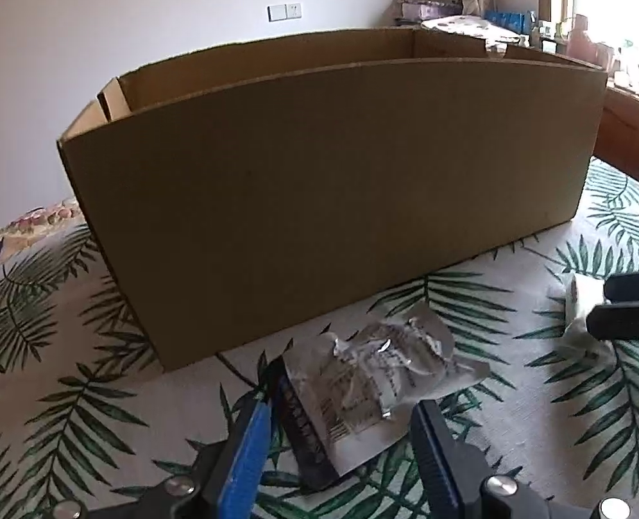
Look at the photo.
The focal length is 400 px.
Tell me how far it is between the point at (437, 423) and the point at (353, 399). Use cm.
5.2 cm
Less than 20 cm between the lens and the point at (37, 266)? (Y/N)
N
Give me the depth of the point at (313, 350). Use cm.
17.4 cm
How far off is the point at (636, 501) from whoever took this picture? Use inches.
3.8 in
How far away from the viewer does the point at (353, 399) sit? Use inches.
5.7 in
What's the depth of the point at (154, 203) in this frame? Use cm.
13.4 cm
